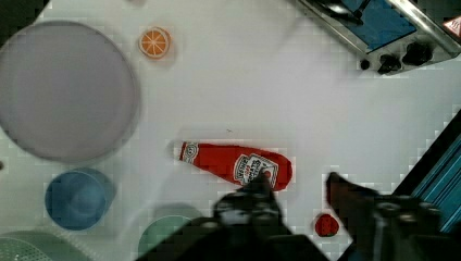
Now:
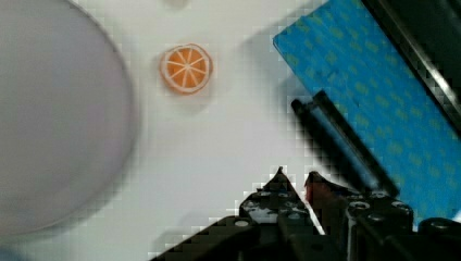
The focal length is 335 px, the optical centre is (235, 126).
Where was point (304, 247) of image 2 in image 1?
on the gripper
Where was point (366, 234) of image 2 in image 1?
on the gripper
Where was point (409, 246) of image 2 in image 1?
on the gripper
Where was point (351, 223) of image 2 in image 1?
on the gripper
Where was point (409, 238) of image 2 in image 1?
on the gripper
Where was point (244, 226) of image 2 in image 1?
on the gripper
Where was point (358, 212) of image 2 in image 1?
on the gripper
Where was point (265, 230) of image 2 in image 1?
on the gripper
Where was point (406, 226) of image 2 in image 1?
on the gripper
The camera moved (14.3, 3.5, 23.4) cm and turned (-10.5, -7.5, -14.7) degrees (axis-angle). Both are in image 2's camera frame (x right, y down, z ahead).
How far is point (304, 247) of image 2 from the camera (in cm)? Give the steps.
In image 1: it moves with the camera, so can't triangulate
Estimated depth ≈ 8.4 cm
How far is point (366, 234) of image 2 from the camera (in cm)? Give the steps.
In image 1: it moves with the camera, so can't triangulate
Estimated depth ≈ 11.4 cm
